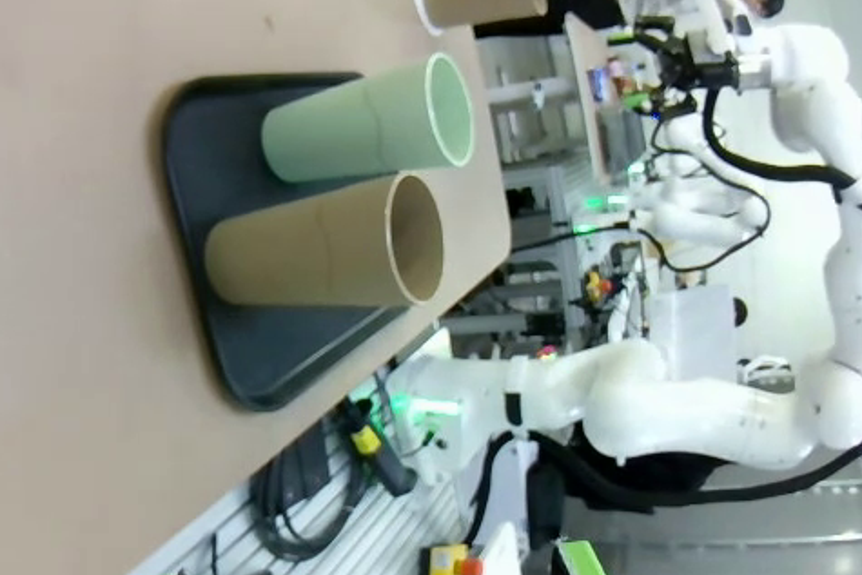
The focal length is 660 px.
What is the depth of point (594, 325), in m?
2.387
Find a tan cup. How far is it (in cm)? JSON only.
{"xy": [360, 243], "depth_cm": 39.3}
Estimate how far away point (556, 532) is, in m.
2.399
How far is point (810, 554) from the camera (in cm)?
304.0
